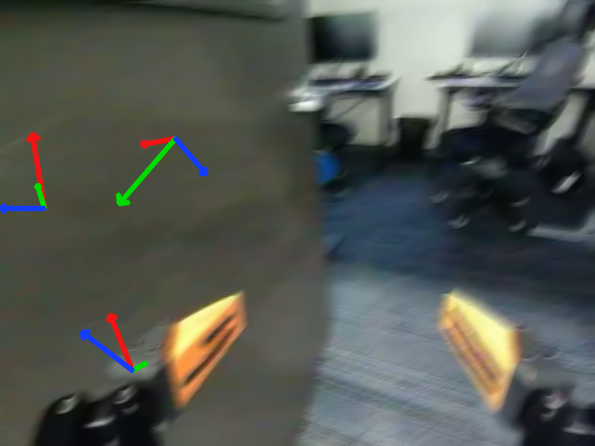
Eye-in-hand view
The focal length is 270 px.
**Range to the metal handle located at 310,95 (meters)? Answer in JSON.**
{"result_m": 0.67}

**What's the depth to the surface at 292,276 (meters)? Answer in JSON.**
{"result_m": 0.73}

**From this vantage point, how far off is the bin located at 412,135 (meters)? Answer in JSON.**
{"result_m": 2.64}

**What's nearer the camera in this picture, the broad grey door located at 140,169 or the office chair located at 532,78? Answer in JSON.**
{"result": "broad grey door"}

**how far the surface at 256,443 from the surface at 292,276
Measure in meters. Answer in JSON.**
{"result_m": 0.37}

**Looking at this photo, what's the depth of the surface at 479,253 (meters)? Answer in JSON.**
{"result_m": 1.51}

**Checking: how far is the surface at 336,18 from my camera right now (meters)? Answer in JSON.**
{"result_m": 2.49}

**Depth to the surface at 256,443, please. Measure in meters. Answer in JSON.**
{"result_m": 0.59}

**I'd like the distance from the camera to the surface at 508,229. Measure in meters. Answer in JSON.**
{"result_m": 1.66}

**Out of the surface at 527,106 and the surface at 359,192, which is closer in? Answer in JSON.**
{"result": "surface at 527,106"}

